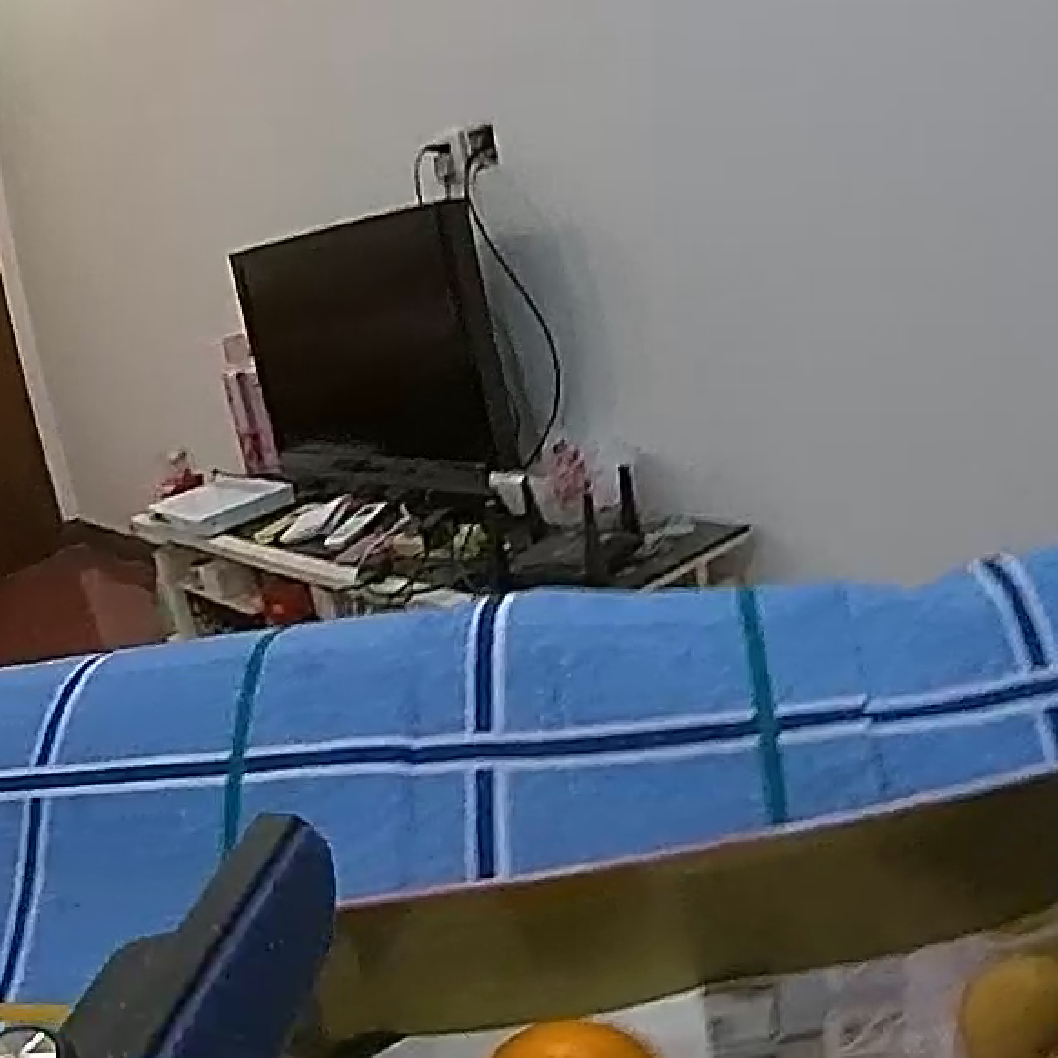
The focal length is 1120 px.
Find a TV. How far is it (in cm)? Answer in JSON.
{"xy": [371, 333], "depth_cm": 189.1}
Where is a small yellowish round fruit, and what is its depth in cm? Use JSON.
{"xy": [1028, 1006], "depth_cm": 20.2}
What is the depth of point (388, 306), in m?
1.829
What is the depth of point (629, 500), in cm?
156.5
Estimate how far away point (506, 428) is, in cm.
177.7
